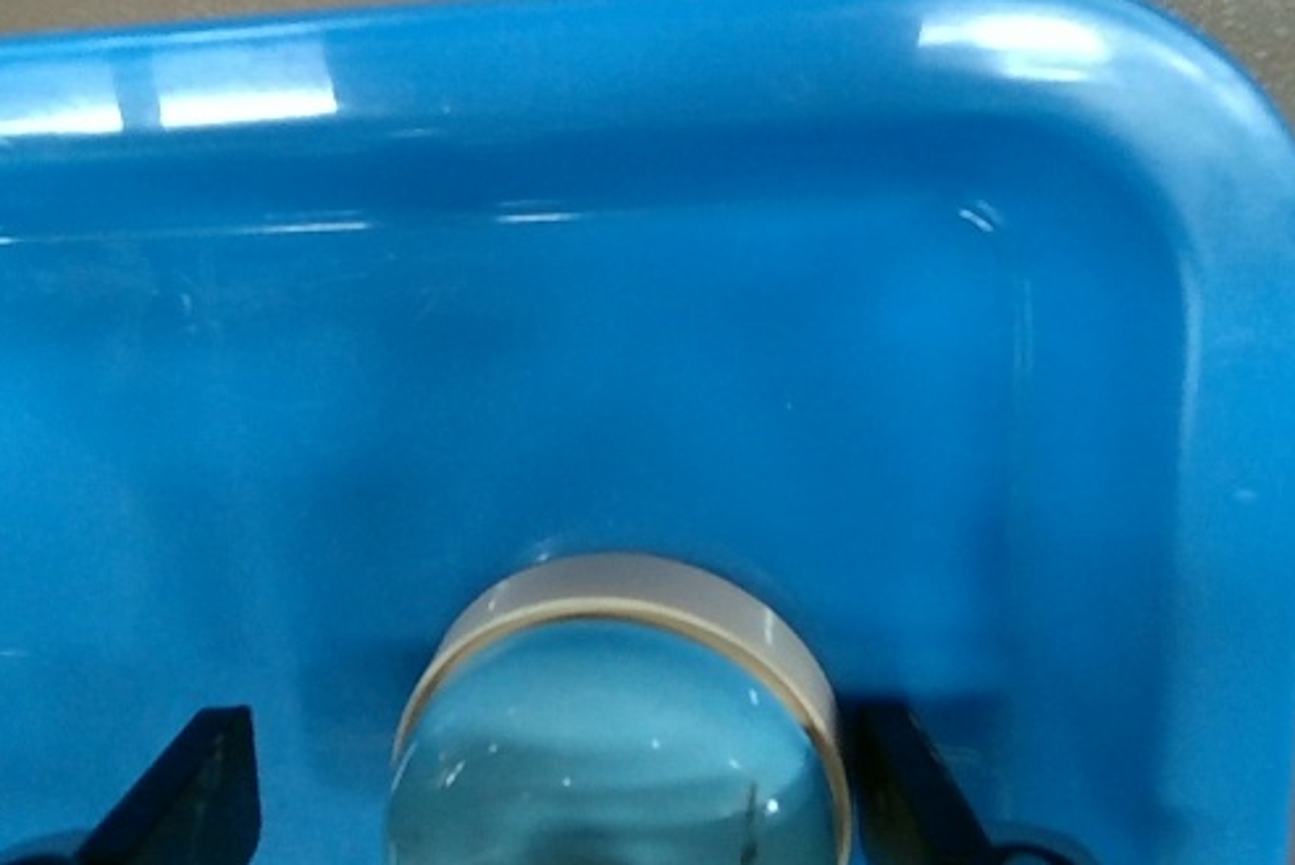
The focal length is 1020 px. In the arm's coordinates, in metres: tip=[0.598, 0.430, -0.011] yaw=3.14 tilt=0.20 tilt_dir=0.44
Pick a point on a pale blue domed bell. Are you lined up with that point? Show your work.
Pale blue domed bell: at (621, 782)
Spot straight below the gripper: (553, 721)
Error right in the picture ≈ 0.019 m
Error up in the picture ≈ 0.021 m (measured parallel to the ground, though from here the point appears below the landing spot)
Picture right, in the arm's axes = (cos(yaw), sin(yaw)) = (cos(3.14), sin(3.14)) = (-1.000, 0.002)
Picture up, in the arm's axes = (-sin(yaw), cos(yaw)) = (-0.002, -1.000)
Move = error right * picture right + error up * picture up = 0.019 * (-1.000, 0.002) + 0.021 * (-0.002, -1.000) = (-0.019, -0.021) m
Target = tip + move = (0.598, 0.430) + (-0.019, -0.021) = (0.579, 0.409) m
Length of the move = sqrt((-0.019)^2 + (-0.021)^2) = 0.028 m
Lined up (within 0.02 m)? 0.028 >= 0.02, so no
